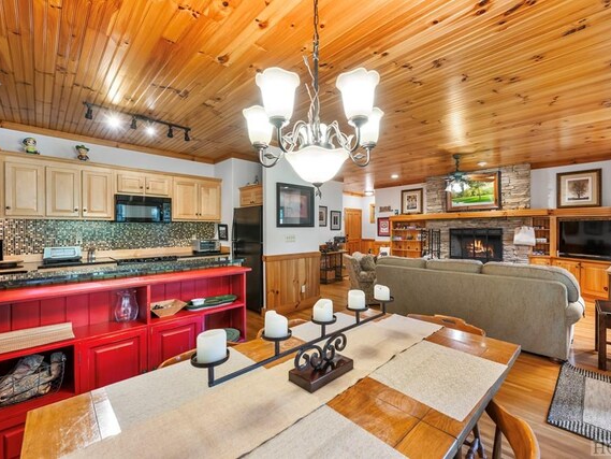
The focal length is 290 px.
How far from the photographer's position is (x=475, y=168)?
233 inches

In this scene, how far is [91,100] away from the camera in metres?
2.84

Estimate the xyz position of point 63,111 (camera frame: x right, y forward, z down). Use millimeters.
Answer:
(-2579, 3185, -1265)

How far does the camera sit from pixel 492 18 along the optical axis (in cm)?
161

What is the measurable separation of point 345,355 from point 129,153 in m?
4.56

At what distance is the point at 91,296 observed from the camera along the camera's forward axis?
2.02m

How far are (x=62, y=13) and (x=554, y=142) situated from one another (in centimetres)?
561

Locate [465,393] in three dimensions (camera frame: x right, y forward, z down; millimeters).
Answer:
(598, 1037, 612)

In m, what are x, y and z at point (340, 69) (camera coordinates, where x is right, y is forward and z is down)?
(0.28, 2.16, -1.21)

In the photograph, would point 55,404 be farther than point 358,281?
No

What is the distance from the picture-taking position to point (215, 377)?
1.20m

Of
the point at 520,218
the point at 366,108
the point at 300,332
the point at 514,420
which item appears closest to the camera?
the point at 514,420

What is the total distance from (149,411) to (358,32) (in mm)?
2153

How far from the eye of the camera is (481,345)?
146 cm

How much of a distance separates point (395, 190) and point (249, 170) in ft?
15.2

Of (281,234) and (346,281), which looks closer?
(281,234)

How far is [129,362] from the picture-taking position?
1968mm

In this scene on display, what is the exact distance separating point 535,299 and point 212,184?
469cm

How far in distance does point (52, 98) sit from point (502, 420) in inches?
162

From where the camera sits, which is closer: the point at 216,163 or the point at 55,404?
the point at 55,404

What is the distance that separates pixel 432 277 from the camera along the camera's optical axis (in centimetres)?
336

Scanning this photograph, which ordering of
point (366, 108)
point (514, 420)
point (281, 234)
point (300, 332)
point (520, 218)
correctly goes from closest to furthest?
point (514, 420) < point (366, 108) < point (300, 332) < point (281, 234) < point (520, 218)

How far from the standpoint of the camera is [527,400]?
7.04ft
